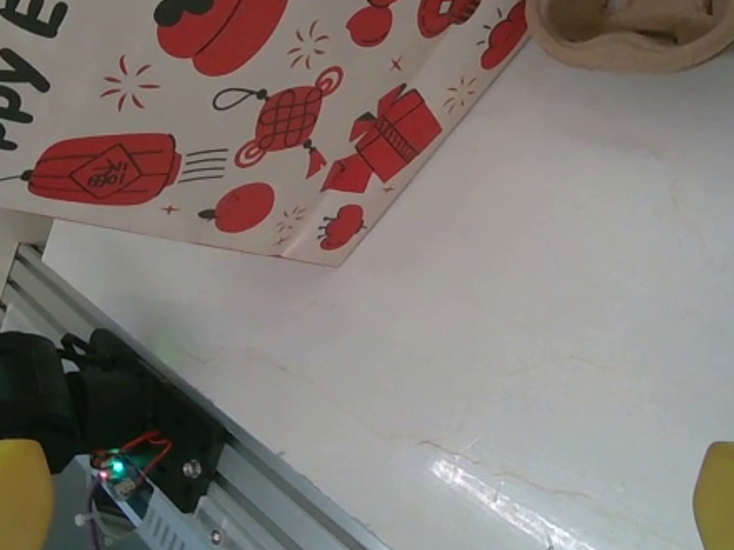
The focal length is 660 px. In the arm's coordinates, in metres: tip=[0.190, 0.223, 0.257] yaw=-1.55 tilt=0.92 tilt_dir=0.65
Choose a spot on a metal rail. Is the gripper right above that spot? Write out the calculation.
Metal rail: pixel (284, 525)
Where the gripper would land: (715, 426)
Error right in the picture ≈ -0.263 m
Error up in the picture ≈ -0.071 m
Picture right, in the arm's axes = (cos(yaw), sin(yaw)) = (cos(-1.55), sin(-1.55)) = (0.021, -1.000)
Picture up, in the arm's axes = (-sin(yaw), cos(yaw)) = (1.000, 0.021)
Move = error right × picture right + error up × picture up = -0.263 × (0.021, -1.000) + (-0.071) × (1.000, 0.021) = (-0.077, 0.262) m
Goal = tip + move = (0.190, 0.223) + (-0.077, 0.262) = (0.113, 0.485) m
Distance to move = √((-0.077)² + 0.262²) = 0.273 m
Lined up (within 0.02 m)? 0.273 ≥ 0.02, so no
